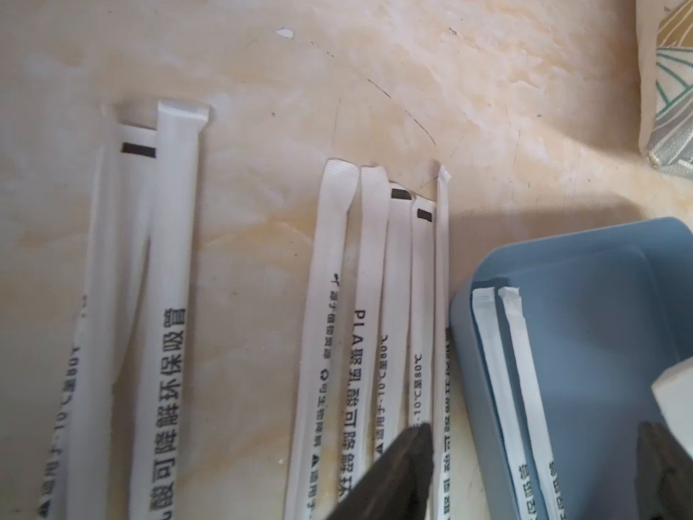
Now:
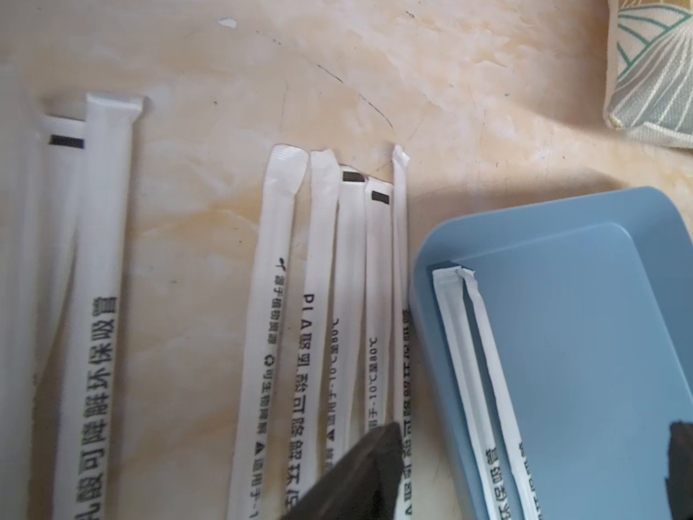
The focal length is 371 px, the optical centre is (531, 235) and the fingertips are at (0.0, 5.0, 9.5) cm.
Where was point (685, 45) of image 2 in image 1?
out of view
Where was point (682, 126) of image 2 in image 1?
out of view
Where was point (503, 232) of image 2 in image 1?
[540, 256]
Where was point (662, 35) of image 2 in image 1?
out of view
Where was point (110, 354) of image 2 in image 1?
[180, 365]
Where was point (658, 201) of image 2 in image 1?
[679, 231]
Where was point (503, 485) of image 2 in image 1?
[533, 499]
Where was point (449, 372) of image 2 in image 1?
[487, 390]
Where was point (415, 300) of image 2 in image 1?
[457, 319]
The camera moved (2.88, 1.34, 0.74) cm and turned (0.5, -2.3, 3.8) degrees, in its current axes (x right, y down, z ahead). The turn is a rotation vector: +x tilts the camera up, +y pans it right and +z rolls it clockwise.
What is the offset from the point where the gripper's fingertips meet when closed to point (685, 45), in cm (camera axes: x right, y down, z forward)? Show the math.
Match in image 1: out of view, so can't triangulate
Depth by eye ≈ 19.0 cm
Right of the camera ≈ 7.9 cm
Down from the camera ≈ -9.1 cm
From the fingertips = (right, down, depth) − fingertips = (7.9, -9.1, 19.0) − (0.0, 5.0, 9.5) = (7.9, -14.1, 9.5) cm
Between the fingers? no
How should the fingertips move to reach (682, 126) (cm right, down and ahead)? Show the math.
Match in image 1: out of view, so can't triangulate
Depth by eye ≈ 21.4 cm
Right of the camera ≈ 8.7 cm
Down from the camera ≈ -5.9 cm
From the fingertips = (right, down, depth) − fingertips = (8.7, -5.9, 21.4) − (0.0, 5.0, 9.5) = (8.7, -10.9, 11.9) cm
Between the fingers? no
